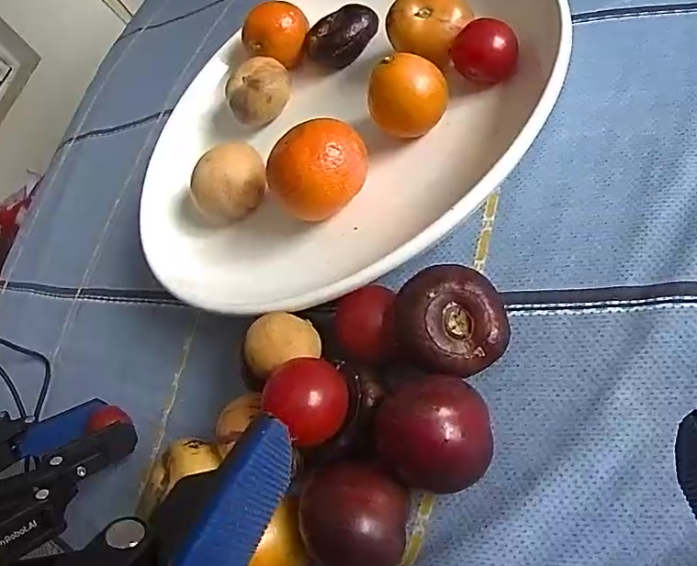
The depth of the spot at pixel 225,371 is 27.8 centimeters.
Seen from the camera, the spot at pixel 471,43 lies at a depth of 24.0 centimeters.
Out of the spot at pixel 591,530 and the spot at pixel 176,127, closest to the camera is the spot at pixel 591,530.
From the look of it, the spot at pixel 593,276 is 19.7 centimeters from the camera.
Relative to the camera, the spot at pixel 123,563 sits at a depth of 7.4 centimeters.
The depth of the spot at pixel 410,443 is 17.1 centimeters.
